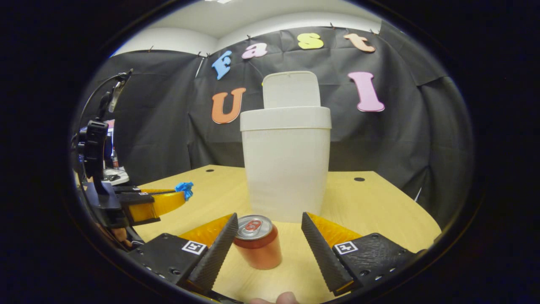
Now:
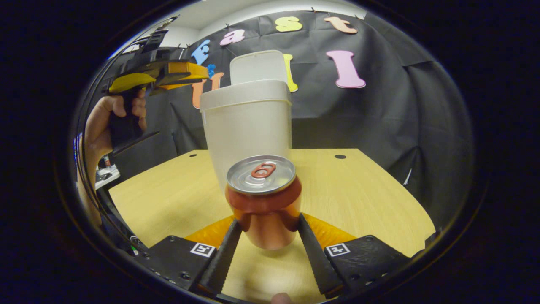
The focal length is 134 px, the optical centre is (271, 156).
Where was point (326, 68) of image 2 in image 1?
[347, 91]
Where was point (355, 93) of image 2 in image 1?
[374, 117]
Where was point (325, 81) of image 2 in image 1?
[346, 104]
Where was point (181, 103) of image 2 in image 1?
[199, 115]
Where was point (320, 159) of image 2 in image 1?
[340, 181]
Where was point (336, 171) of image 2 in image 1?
[354, 192]
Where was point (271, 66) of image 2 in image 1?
[305, 88]
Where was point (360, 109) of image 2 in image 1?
[378, 132]
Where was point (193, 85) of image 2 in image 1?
[213, 98]
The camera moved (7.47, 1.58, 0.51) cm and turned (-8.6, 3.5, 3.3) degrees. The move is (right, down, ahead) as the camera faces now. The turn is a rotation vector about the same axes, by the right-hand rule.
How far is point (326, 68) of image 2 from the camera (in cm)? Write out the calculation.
Same point in image 1: (347, 91)
Lens distortion: too large to triangulate
Depth ≈ 51.3 cm
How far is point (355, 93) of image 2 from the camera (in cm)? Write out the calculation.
Same point in image 1: (374, 117)
Lens distortion: too large to triangulate
Depth ≈ 50.8 cm
